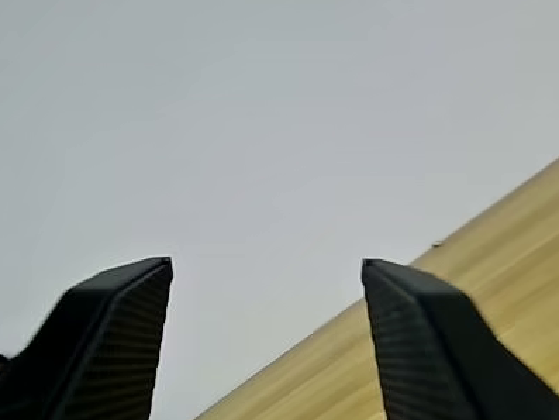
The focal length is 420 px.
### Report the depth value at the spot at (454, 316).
0.069 m.

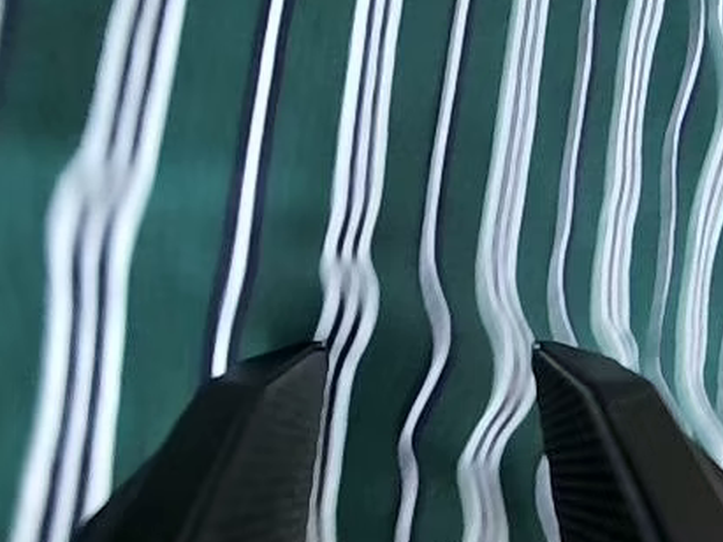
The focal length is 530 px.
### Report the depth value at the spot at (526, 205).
0.129 m.

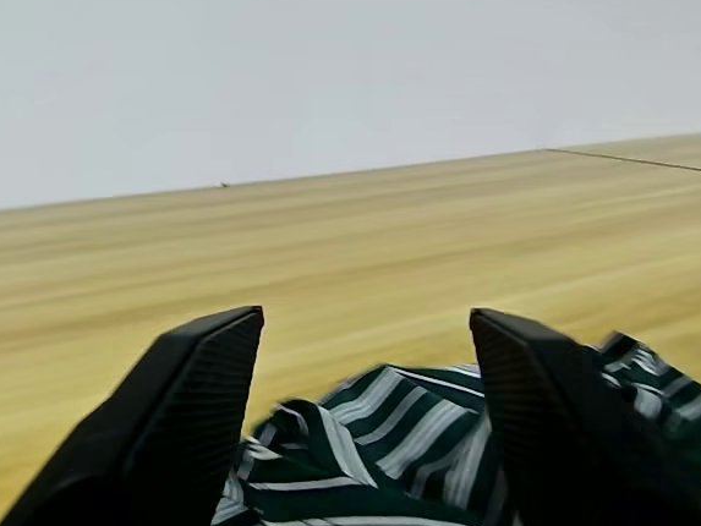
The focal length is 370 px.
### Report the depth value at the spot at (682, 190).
0.570 m.

